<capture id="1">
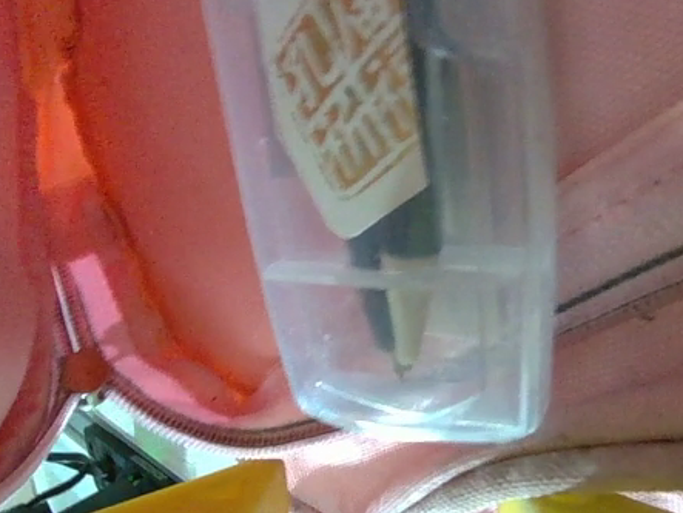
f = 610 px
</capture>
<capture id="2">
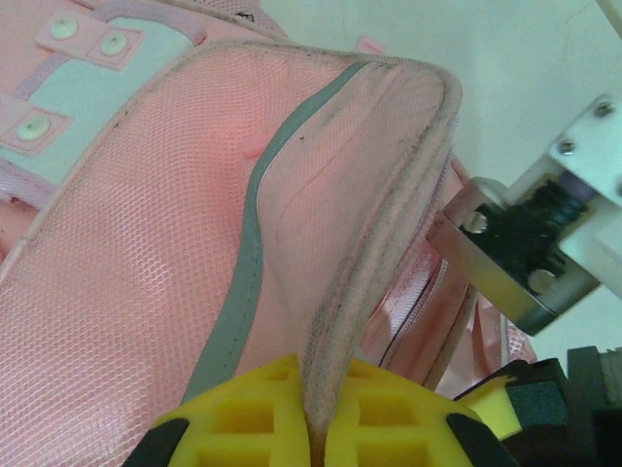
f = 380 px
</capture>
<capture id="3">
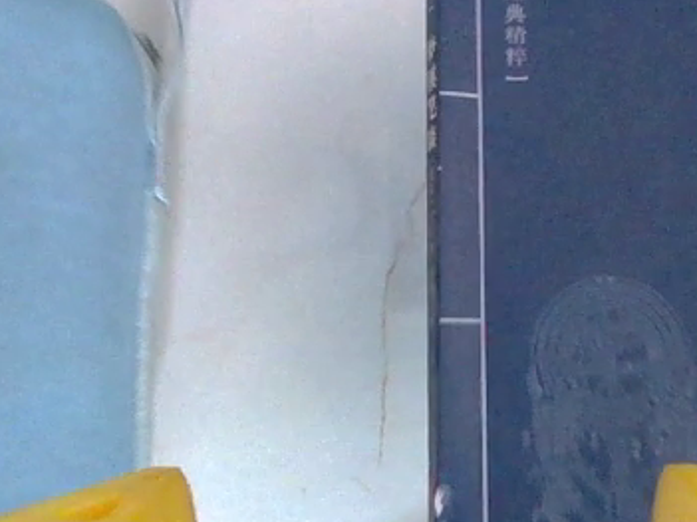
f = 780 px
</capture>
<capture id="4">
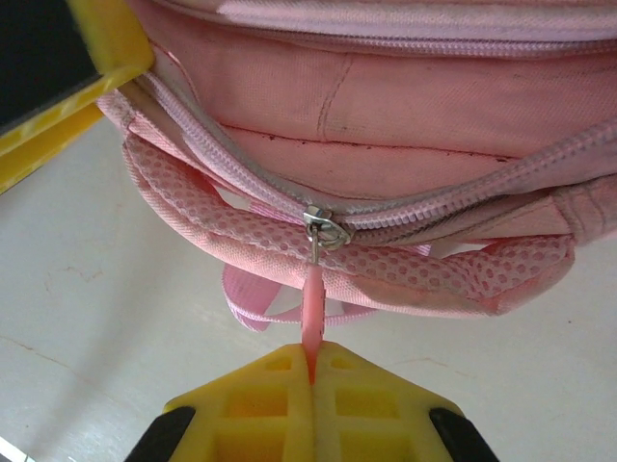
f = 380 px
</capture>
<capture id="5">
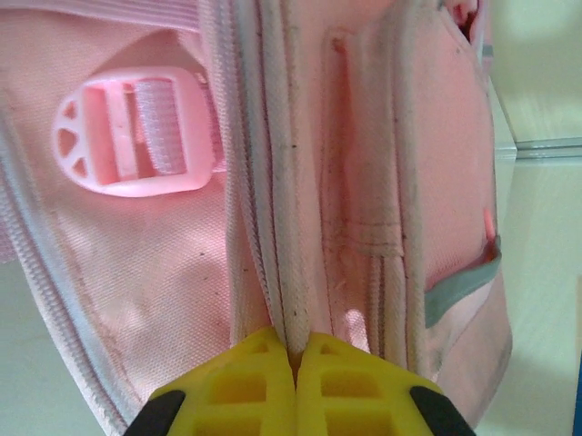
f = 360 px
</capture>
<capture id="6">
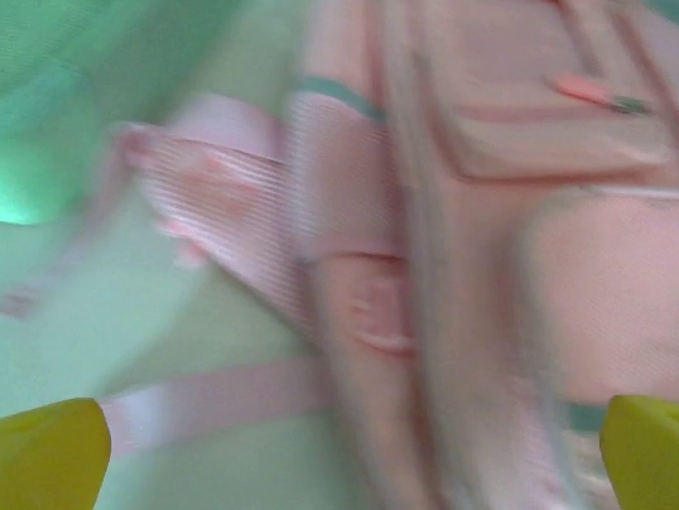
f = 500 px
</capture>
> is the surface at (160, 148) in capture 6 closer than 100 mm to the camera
No
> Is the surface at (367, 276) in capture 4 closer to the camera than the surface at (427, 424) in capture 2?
No
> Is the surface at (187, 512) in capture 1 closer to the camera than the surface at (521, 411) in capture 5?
Yes
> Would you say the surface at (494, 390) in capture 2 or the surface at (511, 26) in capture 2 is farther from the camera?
The surface at (511, 26) in capture 2
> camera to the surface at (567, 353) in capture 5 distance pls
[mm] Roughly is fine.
~576 mm
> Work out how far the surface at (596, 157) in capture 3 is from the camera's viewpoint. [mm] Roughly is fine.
~158 mm
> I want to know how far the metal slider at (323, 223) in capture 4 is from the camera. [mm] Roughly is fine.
~98 mm
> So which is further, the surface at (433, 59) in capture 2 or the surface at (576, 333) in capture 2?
The surface at (433, 59) in capture 2
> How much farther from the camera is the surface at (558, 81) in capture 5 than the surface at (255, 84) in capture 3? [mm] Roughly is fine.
307 mm
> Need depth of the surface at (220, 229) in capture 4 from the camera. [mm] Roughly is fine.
~108 mm
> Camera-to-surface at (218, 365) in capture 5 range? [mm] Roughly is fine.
~72 mm
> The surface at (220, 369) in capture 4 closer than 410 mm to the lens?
Yes
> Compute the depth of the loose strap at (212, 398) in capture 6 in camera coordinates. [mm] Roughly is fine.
~231 mm
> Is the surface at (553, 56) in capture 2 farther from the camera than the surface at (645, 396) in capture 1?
Yes
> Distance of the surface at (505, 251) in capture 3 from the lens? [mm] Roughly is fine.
~158 mm
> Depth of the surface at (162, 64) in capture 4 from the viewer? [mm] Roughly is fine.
~97 mm
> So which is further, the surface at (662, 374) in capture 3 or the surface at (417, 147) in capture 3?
The surface at (417, 147) in capture 3
